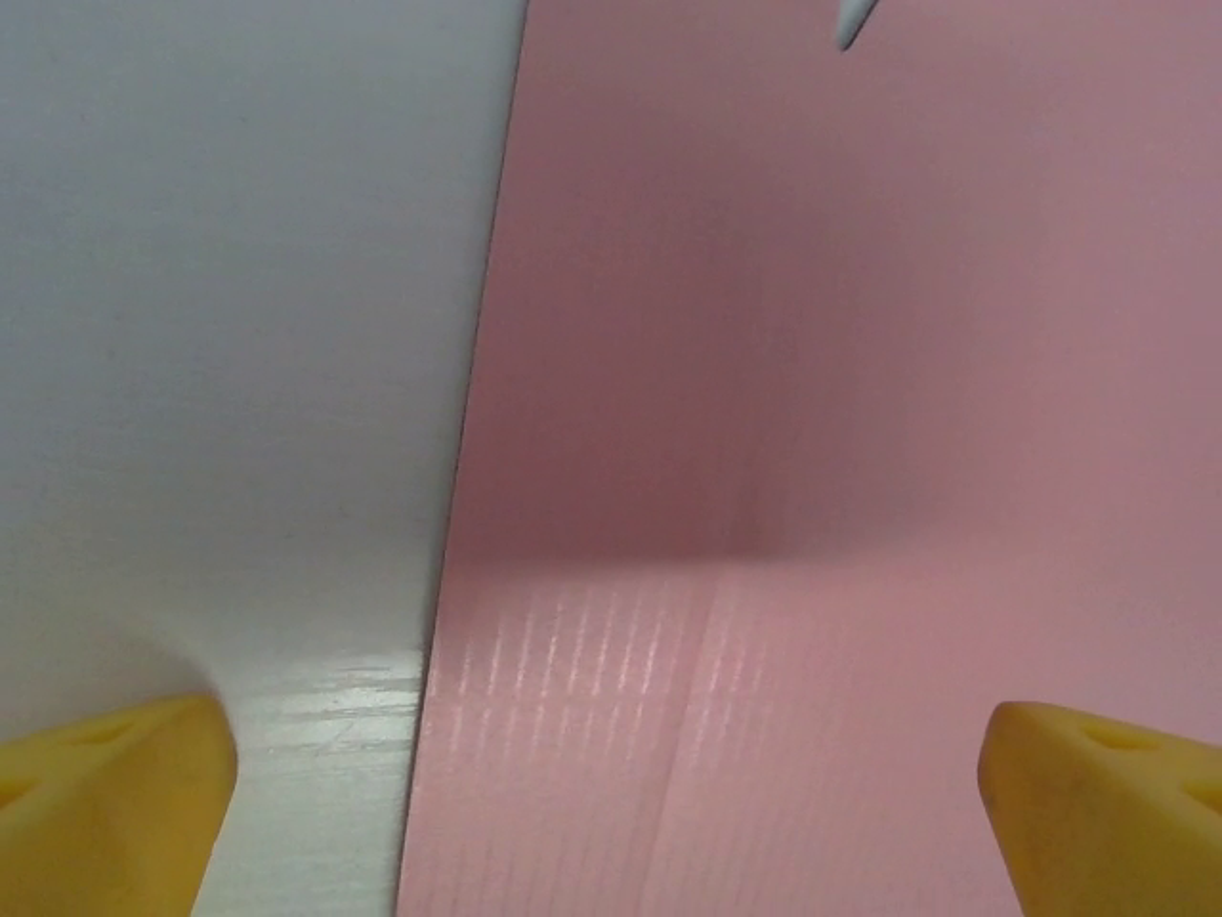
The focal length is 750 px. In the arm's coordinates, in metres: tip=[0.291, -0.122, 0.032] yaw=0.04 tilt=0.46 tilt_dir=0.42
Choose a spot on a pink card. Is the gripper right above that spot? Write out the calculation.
Pink card: at (842, 467)
Going straight down, the gripper lands at: (568, 666)
Offset right in the image ≈ 0.047 m
Offset up in the image ≈ 0.024 m
Image right, in the arm's axes = (cos(yaw), sin(yaw)) = (cos(0.04), sin(0.04)) = (0.999, 0.040)
Image up, in the arm's axes = (-sin(yaw), cos(yaw)) = (-0.040, 0.999)
Move = offset right · image right + offset up · image up = 0.047 · (0.999, 0.040) + 0.024 · (-0.040, 0.999) = (0.046, 0.026) m
Goal = tip + move = (0.291, -0.122) + (0.046, 0.026) = (0.337, -0.096) m
Distance to move = √(0.046² + 0.026²) = 0.053 m
Lined up (within 0.02 m)? 0.053 ≥ 0.02, so no
